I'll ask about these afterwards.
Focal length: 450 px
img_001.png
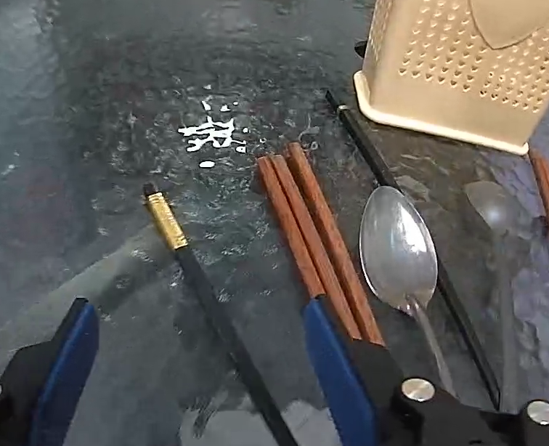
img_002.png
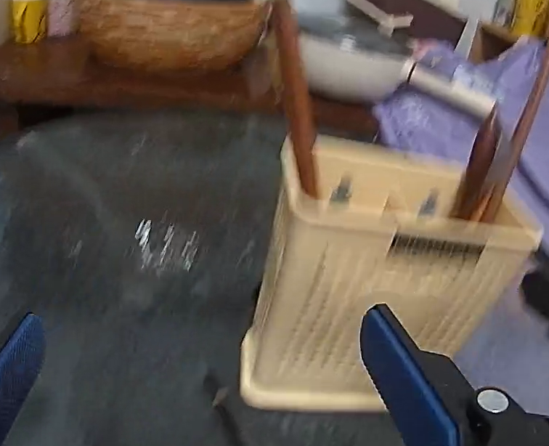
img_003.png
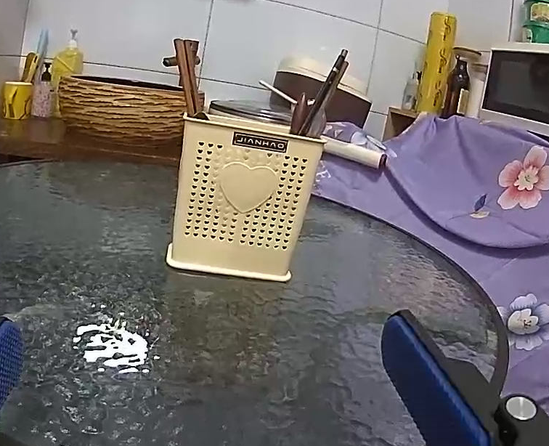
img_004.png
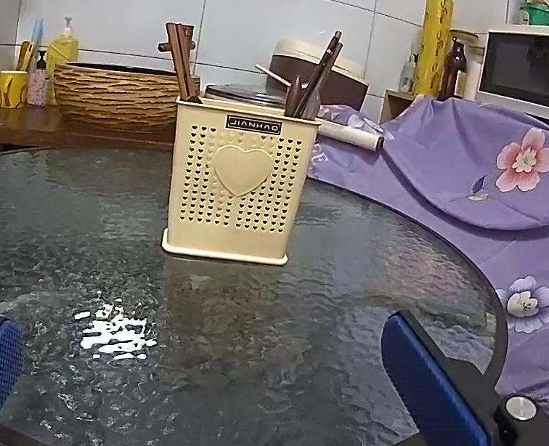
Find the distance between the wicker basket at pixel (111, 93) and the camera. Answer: 91.0 cm
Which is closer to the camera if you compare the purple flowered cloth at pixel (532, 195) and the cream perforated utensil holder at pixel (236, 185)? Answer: the cream perforated utensil holder
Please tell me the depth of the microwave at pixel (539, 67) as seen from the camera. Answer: 96.6 cm
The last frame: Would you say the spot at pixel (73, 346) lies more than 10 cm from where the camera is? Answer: yes
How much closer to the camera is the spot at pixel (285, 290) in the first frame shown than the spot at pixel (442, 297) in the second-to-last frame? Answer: 33.9 cm
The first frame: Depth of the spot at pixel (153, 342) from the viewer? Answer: 15.8 cm
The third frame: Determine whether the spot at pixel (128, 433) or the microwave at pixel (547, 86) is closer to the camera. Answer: the spot at pixel (128, 433)
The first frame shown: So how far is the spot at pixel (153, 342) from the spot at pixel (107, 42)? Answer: 24.3 cm
